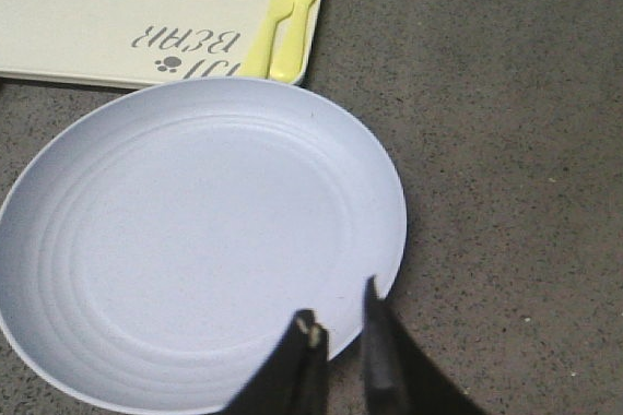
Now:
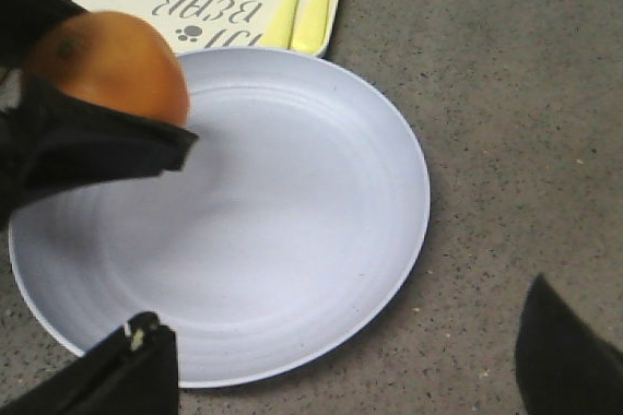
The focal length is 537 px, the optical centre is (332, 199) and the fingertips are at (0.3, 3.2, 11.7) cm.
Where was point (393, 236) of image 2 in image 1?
[371, 259]
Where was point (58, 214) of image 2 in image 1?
[38, 247]
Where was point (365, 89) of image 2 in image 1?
[342, 115]
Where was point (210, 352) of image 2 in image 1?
[192, 380]
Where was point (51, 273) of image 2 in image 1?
[32, 307]
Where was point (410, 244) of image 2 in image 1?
[388, 266]
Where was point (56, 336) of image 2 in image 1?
[36, 370]
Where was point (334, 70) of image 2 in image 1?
[312, 97]
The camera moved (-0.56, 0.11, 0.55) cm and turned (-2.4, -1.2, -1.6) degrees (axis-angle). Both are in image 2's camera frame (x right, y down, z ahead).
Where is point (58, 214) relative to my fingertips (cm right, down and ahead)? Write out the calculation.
In image 1: (38, 247)
Lens distortion: small
Without the rotation = (38, 247) rotated by (2.4, 1.2, 1.6) degrees = (52, 216)
Shift in x = 52 − 58 = -6 px, too small to triangulate
Depth ≈ 30.7 cm
Right of the camera ≈ -15.5 cm
Down from the camera ≈ 0.9 cm
Offset = (right, down, depth) − fingertips = (-15.5, 0.9, 30.7) − (0.3, 3.2, 11.7) = (-15.8, -2.3, 19.0) cm
Between the fingers? no
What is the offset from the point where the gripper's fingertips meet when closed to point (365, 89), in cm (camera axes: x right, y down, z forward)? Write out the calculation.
In image 1: (342, 115)
Lens distortion: small
Without the rotation = (342, 115) rotated by (2.4, 1.2, 1.6) degrees = (356, 92)
Shift in x = 356 − 365 = -9 px, too small to triangulate
Depth ≈ 34.6 cm
Right of the camera = (x − centre x) × depth / focal length = (365 − 332) × 34.6 / 537 = 2.1 cm
Down from the camera = (y − centre y) × depth / focal length = (89 − 199) × 34.6 / 537 = -7.1 cm
Offset = (right, down, depth) − fingertips = (2.1, -7.1, 34.6) − (0.3, 3.2, 11.7) = (1.8, -10.3, 22.9) cm
Between the fingers? no
